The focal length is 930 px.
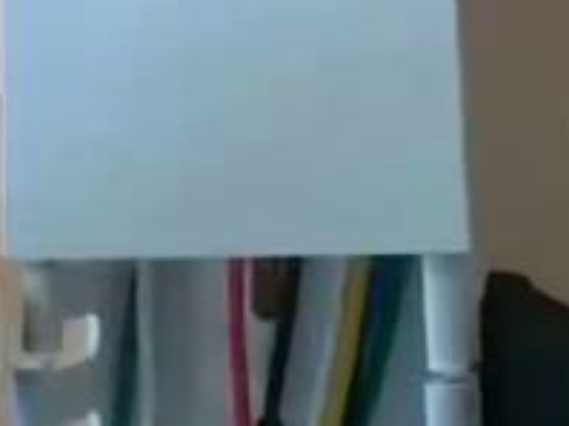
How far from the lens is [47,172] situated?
0.091 m

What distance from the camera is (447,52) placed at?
0.092 meters

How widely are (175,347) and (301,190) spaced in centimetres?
4.6

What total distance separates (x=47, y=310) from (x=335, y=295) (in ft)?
0.142

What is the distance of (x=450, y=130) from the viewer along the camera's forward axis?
0.303 ft

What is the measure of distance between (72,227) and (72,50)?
0.018m

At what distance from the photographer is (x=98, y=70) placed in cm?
9.2

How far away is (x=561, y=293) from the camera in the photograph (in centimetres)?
15.5

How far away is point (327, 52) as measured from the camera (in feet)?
0.302

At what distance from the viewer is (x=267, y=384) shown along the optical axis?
13.1cm

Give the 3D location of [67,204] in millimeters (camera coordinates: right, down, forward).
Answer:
(-22, -1, 91)

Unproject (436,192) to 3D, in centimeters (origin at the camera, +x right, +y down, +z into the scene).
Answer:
(1.4, -0.2, 9.2)

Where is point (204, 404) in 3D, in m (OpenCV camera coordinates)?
(-0.012, 0.027, 0.131)

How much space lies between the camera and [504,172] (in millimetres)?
155

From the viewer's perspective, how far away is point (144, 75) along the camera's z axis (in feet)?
0.300
